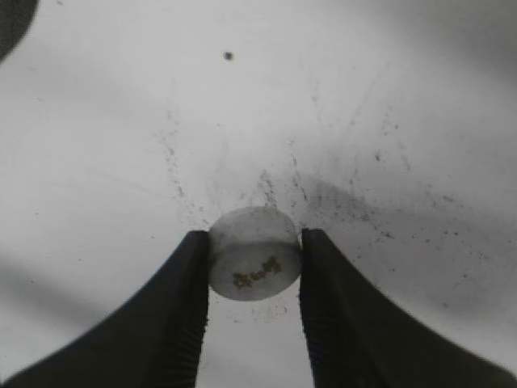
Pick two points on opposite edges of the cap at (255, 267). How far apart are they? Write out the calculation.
True size ≈ 2.8 cm
Edge pixels: (255, 206), (255, 301)
Size in the image = 301 - 206 = 95 px
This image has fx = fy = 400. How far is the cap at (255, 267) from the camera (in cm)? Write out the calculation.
Distance = focal length · true size / size in the image = 400 · 2.8 / 95 = 11.8 cm
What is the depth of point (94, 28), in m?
0.133
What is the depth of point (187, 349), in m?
0.086
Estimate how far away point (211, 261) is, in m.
0.111
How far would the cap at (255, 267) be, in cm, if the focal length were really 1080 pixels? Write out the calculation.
Distance = focal length · true size / size in the image = 1080 · 2.8 / 95 = 31.8 cm
